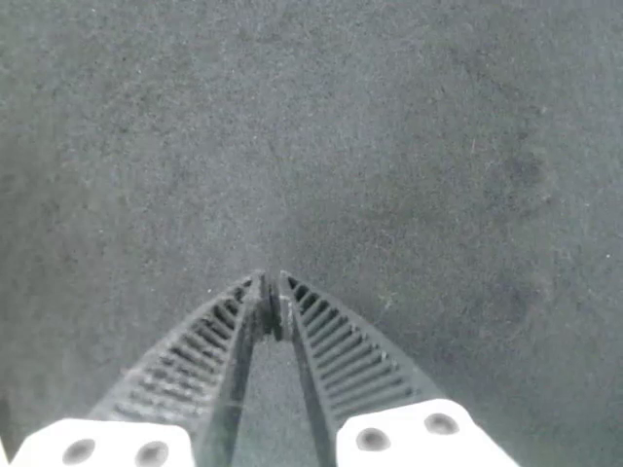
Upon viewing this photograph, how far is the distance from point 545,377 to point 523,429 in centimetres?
1.9

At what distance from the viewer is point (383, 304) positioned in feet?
0.506

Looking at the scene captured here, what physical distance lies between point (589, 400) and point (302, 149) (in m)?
0.134

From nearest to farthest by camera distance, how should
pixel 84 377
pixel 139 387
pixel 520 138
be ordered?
pixel 139 387
pixel 84 377
pixel 520 138

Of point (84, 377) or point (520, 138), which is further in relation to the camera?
point (520, 138)

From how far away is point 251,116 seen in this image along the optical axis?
0.521 ft

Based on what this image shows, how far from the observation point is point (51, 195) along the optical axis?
15.1 cm

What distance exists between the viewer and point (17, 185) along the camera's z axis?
150mm

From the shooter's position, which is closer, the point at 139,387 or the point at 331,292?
the point at 139,387

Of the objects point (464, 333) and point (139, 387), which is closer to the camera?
point (139, 387)

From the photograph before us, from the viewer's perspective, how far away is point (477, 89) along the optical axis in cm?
16.6

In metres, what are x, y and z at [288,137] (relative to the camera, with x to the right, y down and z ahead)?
(-0.006, -0.032, 0.159)

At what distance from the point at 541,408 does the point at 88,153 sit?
180 mm

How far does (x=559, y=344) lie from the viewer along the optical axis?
0.157 metres

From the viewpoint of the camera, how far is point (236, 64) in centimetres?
16.1

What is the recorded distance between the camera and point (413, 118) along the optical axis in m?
0.163

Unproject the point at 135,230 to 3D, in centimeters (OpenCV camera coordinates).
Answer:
(-5.8, 0.1, 15.1)

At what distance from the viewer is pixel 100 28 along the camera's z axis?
0.523 ft

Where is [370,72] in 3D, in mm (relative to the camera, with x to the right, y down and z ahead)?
(24, -57, 164)

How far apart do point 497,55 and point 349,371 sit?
0.138 m

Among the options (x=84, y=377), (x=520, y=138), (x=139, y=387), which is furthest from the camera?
(x=520, y=138)

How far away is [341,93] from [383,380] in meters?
0.109
